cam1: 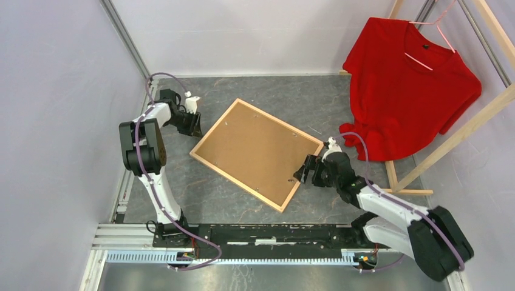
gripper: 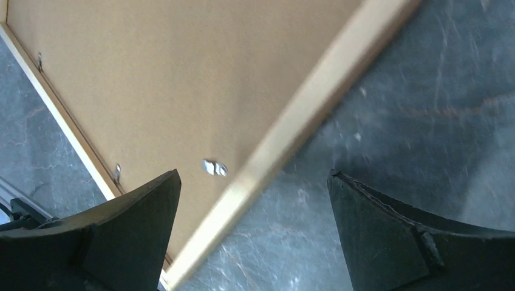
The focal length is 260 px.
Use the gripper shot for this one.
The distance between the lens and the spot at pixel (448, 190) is 12 cm.
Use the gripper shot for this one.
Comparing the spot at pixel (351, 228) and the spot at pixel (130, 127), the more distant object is the spot at pixel (130, 127).
